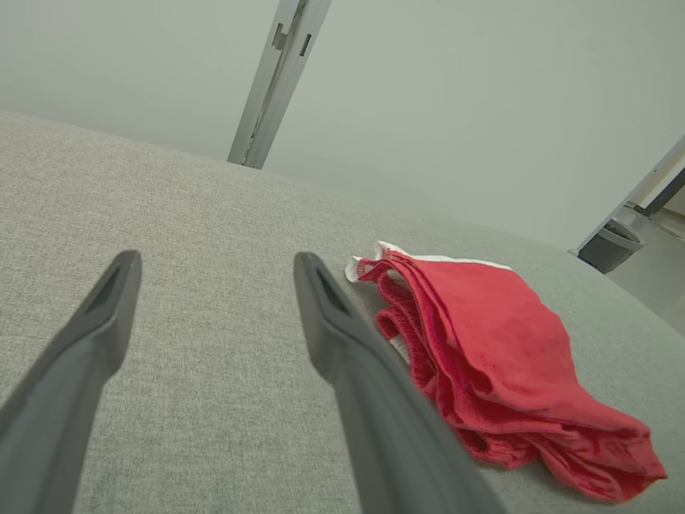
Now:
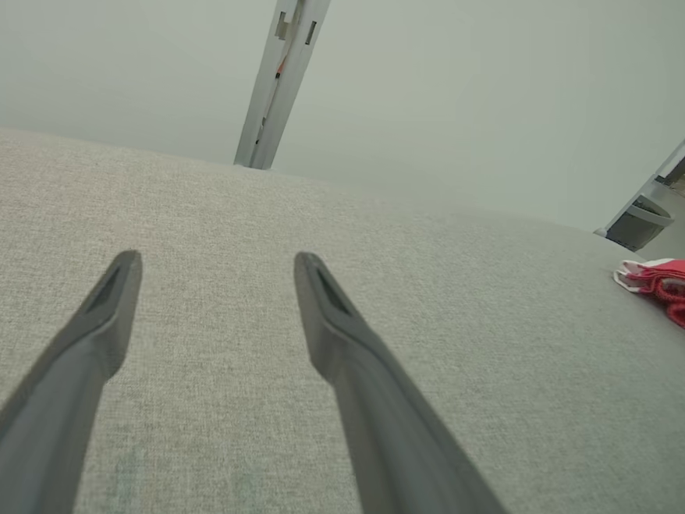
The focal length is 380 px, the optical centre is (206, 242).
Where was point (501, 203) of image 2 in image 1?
[478, 219]
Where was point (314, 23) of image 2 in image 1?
[308, 36]
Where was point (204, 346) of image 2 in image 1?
[186, 304]
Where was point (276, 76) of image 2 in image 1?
[271, 83]
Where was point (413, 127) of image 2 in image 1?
[398, 140]
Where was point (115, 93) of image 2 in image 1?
[118, 89]
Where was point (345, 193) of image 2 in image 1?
[325, 193]
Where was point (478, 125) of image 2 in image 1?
[458, 143]
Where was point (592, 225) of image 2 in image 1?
[566, 244]
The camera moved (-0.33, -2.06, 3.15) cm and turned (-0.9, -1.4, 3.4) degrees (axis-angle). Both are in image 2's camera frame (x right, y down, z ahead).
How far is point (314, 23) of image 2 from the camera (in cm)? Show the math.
Match in image 1: (308, 36)
Lens distortion: small
Corrected for the turn = (308, 36) rotated by (0.9, 1.4, -3.4) degrees = (306, 21)
Shift in x = 306 - 314 = -8 px, too small to triangulate
Depth ~ 59.5 cm
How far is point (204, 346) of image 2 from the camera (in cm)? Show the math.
Match in image 1: (186, 304)
Lens distortion: small
Corrected for the turn = (186, 304) rotated by (0.9, 1.4, -3.4) degrees = (199, 299)
Shift in y = 299 - 346 = -47 px
Pixels from centre = 299 - 242 = 57 px
Depth = (focal length * move down - pixels from centre * move ahead) / shift = (380 * (-2.06) - 57 * 3.15) / (-47) = (-782.8 - 179.55) / (-47) = -962.35 / (-47) = 20.5 cm
